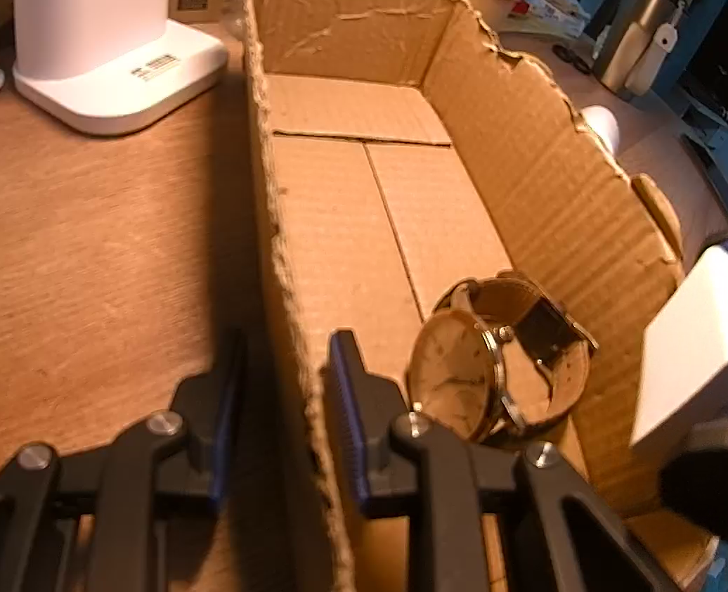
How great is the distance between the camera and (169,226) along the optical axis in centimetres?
14.3

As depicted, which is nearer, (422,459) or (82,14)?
(422,459)

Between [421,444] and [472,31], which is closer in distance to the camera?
[421,444]

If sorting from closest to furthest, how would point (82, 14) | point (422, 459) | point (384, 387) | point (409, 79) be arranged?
point (422, 459), point (384, 387), point (82, 14), point (409, 79)

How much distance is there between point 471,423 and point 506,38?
43.6 cm

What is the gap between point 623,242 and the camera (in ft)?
0.44

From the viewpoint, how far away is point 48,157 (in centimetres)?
13.6

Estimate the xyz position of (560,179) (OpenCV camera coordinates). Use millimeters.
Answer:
(82, -44, 160)

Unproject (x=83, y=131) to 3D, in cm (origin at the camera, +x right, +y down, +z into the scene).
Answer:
(-12.1, -7.0, 14.9)

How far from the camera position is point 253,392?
0.412ft

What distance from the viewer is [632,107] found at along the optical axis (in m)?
0.44

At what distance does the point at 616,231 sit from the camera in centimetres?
13.7

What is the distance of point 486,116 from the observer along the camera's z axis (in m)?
0.19

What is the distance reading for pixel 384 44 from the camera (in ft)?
0.69

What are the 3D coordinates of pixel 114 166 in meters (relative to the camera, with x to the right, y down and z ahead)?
(-0.099, -0.050, 0.146)

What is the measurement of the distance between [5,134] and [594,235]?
25.1 cm

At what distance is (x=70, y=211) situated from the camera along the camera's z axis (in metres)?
0.13

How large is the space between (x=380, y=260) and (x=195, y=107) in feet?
0.37

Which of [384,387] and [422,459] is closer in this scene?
[422,459]

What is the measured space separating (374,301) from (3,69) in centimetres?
23.1

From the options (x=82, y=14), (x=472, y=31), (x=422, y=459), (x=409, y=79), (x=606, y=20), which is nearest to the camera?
(x=422, y=459)

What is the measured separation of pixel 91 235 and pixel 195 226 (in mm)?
39

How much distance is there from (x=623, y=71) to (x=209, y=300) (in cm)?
53.0
